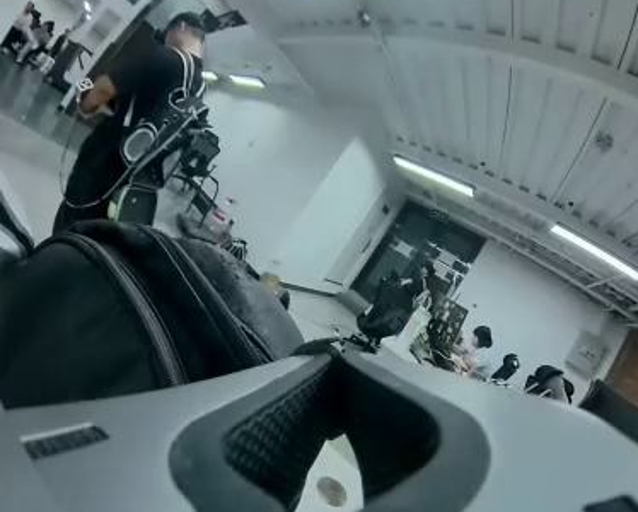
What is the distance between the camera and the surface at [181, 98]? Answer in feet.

Around 2.9ft.

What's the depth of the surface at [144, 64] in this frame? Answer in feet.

Around 2.4ft.

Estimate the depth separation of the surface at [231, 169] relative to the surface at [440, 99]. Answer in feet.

Around 6.1ft.

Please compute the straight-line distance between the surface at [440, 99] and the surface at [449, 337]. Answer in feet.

Around 7.5ft.

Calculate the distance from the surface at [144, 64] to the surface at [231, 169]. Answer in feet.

Around 11.3ft.

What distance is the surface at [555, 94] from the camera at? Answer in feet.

Around 4.0ft.

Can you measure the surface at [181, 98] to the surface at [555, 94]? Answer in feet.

Around 7.9ft.

